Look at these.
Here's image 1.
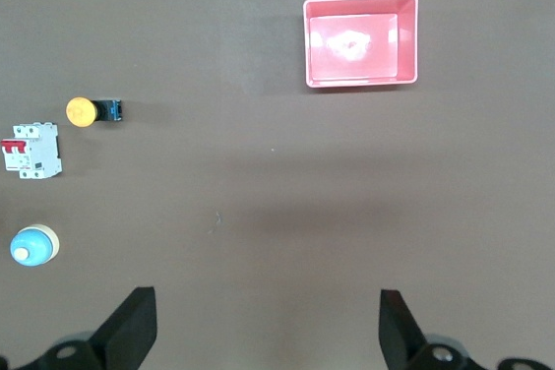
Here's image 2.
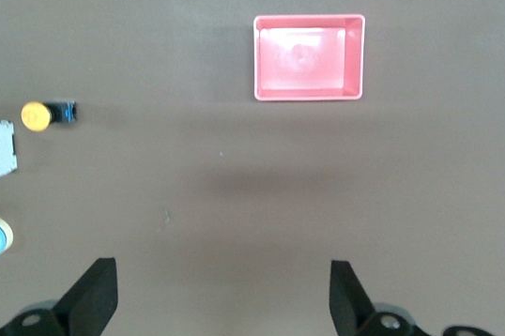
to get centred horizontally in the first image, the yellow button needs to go right.
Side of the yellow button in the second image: left.
